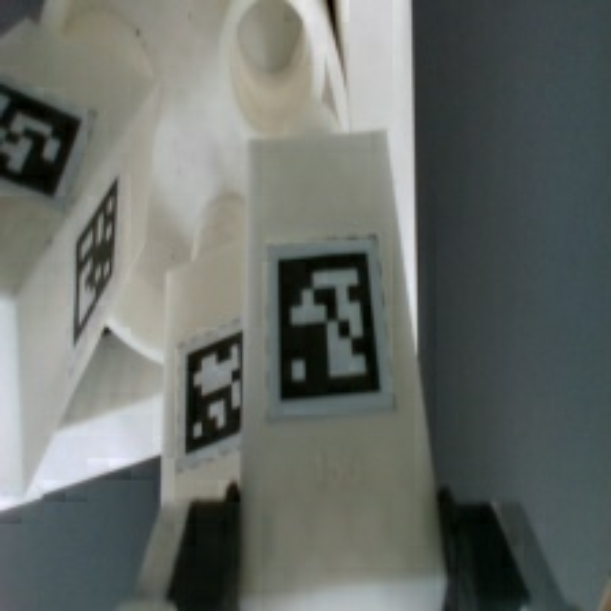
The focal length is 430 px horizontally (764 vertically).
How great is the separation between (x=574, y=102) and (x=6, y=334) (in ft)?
0.659

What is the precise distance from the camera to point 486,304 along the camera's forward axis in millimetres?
218

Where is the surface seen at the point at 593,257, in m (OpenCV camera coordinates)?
(0.140, -0.012, 0.214)

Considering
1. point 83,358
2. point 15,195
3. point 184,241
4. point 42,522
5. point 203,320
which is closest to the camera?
point 15,195

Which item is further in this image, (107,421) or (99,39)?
(107,421)

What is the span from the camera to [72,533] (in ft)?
0.846

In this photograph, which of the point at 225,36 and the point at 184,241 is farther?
the point at 184,241

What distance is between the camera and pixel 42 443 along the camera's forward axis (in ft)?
0.329

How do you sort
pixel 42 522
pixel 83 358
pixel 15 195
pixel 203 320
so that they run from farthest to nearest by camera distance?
pixel 42 522
pixel 203 320
pixel 83 358
pixel 15 195

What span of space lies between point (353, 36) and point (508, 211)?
0.348ft

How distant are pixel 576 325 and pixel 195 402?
0.665ft

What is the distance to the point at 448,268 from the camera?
207 millimetres

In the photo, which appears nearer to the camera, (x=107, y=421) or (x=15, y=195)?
(x=15, y=195)

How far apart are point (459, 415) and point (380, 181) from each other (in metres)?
0.181

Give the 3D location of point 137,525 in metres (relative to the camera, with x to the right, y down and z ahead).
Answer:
(-0.104, 0.076, 0.261)

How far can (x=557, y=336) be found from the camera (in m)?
0.232

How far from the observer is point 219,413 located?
131 millimetres

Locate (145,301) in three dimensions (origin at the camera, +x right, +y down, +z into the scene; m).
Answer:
(-0.064, 0.000, 0.169)

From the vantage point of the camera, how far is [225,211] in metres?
0.166

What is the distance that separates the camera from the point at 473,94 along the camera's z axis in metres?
0.174

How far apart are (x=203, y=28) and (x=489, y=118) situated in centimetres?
11.6

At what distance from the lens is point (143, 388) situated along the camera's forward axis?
0.181 meters
